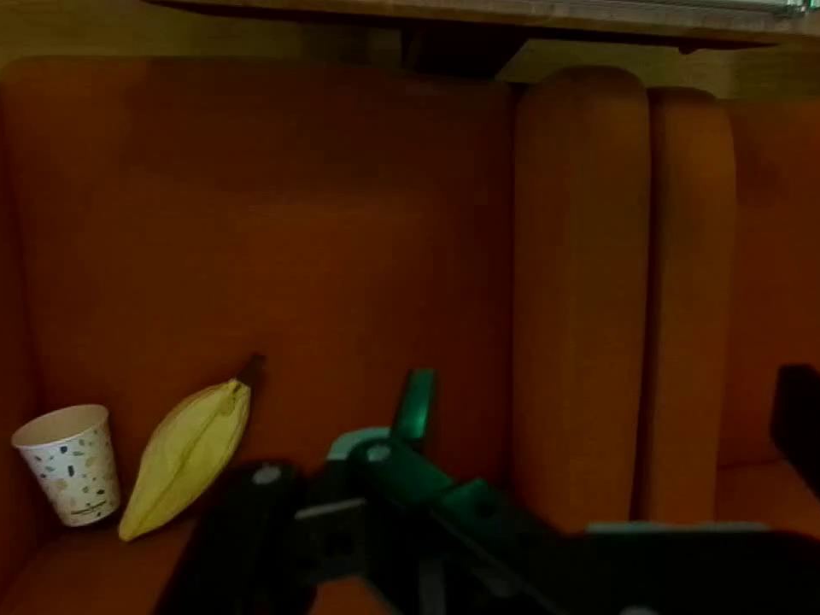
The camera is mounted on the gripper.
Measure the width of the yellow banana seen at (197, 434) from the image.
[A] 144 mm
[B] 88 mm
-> [B] 88 mm
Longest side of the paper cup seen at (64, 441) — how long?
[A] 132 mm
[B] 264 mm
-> [A] 132 mm
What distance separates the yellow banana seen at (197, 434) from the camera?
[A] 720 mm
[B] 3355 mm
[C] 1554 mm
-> [A] 720 mm
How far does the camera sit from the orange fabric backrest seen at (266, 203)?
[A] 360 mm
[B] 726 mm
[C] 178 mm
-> [B] 726 mm
